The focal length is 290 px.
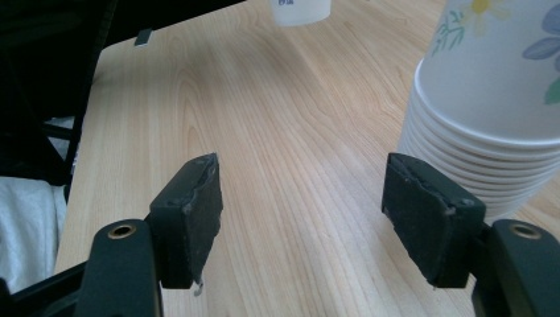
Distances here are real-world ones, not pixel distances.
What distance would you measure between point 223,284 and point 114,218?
0.120 meters

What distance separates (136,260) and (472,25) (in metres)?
0.120

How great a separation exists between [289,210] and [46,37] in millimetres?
333

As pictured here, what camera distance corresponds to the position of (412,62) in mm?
303

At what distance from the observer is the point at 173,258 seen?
0.069 m

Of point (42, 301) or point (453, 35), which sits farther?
point (453, 35)

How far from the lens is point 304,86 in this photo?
1.014ft

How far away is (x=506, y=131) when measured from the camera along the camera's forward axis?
0.108m

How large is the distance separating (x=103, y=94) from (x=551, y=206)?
0.459 meters

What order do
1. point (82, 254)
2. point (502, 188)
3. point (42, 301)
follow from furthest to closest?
point (82, 254) > point (502, 188) > point (42, 301)

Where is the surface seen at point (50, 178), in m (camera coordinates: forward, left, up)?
(0.366, 0.293, -0.027)

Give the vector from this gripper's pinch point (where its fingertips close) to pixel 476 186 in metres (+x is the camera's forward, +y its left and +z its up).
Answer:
(0.020, -0.083, -0.007)

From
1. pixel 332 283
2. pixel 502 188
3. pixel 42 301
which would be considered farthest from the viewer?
pixel 332 283

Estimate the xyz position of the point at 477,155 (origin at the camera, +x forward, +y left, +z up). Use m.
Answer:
(0.119, -0.083, 0.001)

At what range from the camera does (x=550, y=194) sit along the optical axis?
0.194 metres

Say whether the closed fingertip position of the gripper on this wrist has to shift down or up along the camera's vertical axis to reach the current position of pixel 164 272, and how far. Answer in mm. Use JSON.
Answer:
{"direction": "down", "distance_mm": 21}

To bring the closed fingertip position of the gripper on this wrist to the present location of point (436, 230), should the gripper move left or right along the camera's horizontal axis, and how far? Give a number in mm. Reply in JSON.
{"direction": "right", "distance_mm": 30}

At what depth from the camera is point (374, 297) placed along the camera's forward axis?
17.3 centimetres

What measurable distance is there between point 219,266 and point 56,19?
327mm

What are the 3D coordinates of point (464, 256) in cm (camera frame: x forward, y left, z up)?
(6.9, -4.4, -2.4)

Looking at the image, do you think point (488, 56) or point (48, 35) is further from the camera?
point (48, 35)

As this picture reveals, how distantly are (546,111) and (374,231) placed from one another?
0.402 feet

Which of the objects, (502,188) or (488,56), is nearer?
(488,56)

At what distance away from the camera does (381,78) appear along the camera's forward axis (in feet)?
0.972

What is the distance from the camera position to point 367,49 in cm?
33.1

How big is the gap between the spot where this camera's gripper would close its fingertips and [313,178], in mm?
123

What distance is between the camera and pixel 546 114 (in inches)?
3.92
